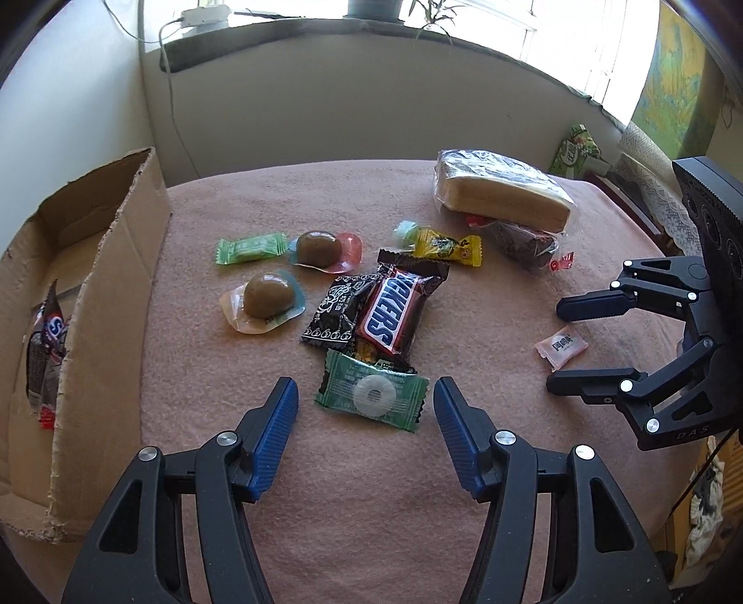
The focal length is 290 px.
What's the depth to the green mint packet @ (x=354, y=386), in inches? 5 inches
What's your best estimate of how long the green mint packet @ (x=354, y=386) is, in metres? 0.04 metres
